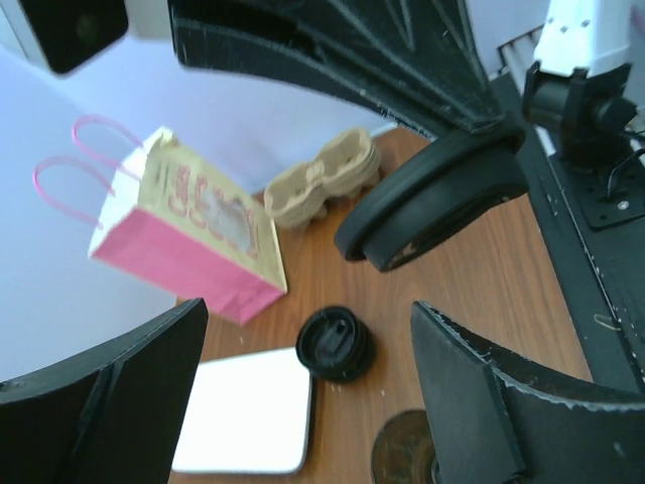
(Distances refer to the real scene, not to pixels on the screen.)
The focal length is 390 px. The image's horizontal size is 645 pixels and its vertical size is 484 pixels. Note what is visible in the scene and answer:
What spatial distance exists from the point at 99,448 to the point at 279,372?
18.96 inches

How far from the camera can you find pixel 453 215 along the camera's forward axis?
13.8 cm

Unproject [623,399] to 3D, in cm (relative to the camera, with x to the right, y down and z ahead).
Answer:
(4.8, 2.5, 6.4)

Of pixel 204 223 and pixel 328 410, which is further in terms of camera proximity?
pixel 204 223

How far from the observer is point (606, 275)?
40.3cm

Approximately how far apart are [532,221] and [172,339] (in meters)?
0.475

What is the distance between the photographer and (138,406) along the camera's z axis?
0.097m

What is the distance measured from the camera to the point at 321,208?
694mm

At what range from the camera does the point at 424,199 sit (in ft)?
0.428

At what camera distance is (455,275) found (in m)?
0.503

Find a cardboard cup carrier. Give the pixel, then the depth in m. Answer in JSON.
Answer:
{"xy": [323, 187], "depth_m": 0.653}

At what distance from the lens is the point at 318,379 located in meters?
0.537

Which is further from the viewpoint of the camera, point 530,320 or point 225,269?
point 225,269

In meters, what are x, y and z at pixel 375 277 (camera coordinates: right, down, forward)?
(0.068, 0.047, 0.574)

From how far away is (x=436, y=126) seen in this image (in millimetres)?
138

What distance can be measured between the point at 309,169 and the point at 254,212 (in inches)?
5.65

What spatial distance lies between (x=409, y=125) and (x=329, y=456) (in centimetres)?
44.7
